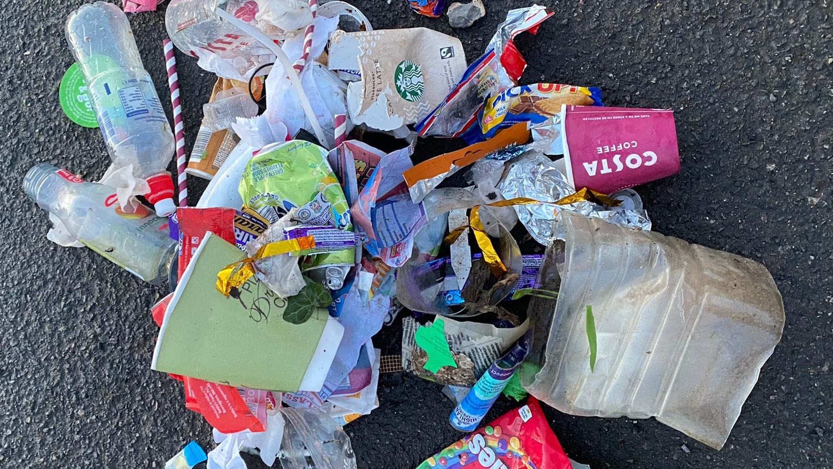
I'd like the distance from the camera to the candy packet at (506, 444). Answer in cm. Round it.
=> Roughly 72 cm.
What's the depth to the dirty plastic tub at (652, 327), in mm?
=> The camera is 622 mm from the dirty plastic tub at (652, 327).
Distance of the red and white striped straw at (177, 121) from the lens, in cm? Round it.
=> Estimated at 77 cm.
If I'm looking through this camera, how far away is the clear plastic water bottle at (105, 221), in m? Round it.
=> It's 0.73 m away.
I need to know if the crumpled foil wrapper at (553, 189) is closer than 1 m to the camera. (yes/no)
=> Yes
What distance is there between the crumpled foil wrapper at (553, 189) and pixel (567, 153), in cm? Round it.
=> 4 cm
